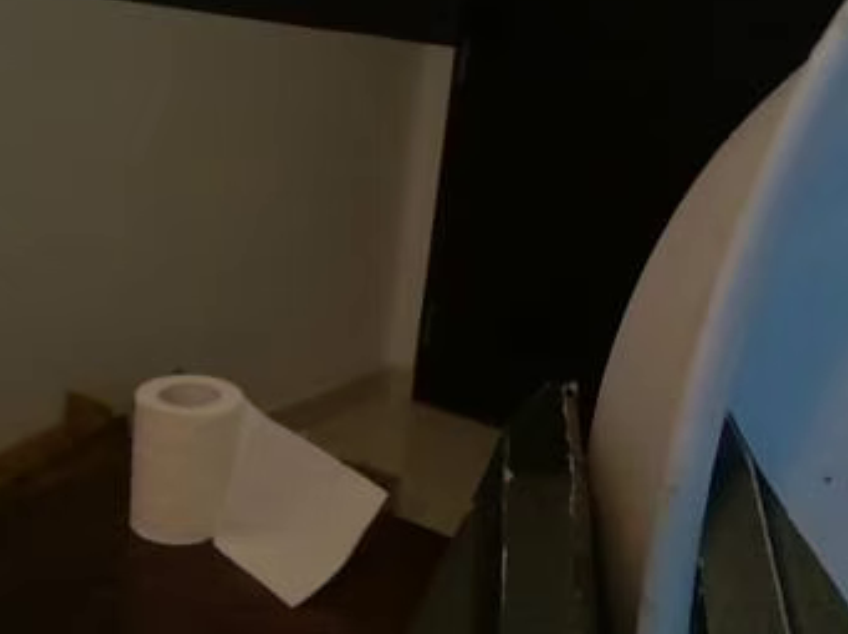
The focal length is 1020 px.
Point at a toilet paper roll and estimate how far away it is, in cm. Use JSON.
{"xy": [192, 416], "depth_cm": 66.1}
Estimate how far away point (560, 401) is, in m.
0.092
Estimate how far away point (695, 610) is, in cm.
7.2
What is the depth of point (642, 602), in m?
0.072
